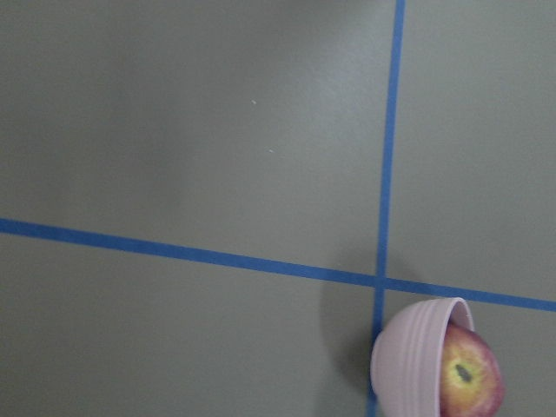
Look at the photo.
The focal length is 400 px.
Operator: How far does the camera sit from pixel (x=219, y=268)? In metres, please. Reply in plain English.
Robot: Pixel (x=219, y=268) sits 0.311 m from the camera.
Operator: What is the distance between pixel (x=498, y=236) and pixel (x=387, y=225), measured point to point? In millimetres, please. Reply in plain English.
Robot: The estimated distance from pixel (x=387, y=225) to pixel (x=498, y=236) is 123 mm.
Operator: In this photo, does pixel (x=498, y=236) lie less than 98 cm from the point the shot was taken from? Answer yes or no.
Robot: yes
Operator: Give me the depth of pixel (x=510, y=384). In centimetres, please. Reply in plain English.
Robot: Seen from the camera, pixel (x=510, y=384) lies at a depth of 38.5 cm.
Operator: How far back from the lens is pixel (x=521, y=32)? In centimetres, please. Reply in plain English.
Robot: The depth of pixel (x=521, y=32) is 42.1 cm.
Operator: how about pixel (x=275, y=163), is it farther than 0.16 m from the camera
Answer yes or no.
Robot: yes
